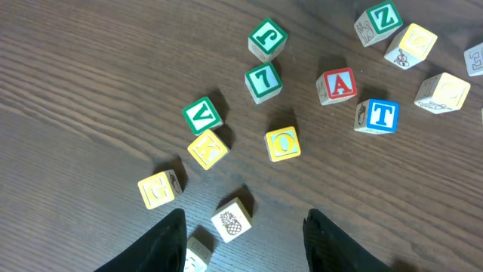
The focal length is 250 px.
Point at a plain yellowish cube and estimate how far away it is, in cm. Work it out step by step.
Pixel: (160, 188)
Endpoints: (154, 174), (165, 202)
Size in pixels = √((165 − 154)² + (202 − 174)²) = 30 px
Real size ≈ 3.0 cm
Distance = focal length × real size / size in pixels = 250 × 3.0 / 30 = 25.0 cm
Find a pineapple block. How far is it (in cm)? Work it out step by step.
Pixel: (230, 219)
Endpoints: (217, 229), (246, 211)
Size in pixels = √((246 − 217)² + (229 − 211)²) = 34 px
Real size ≈ 3.3 cm
Distance = focal length × real size / size in pixels = 250 × 3.3 / 34 = 24.3 cm
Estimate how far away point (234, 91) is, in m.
0.28
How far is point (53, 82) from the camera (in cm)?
28.5
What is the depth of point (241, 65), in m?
0.28
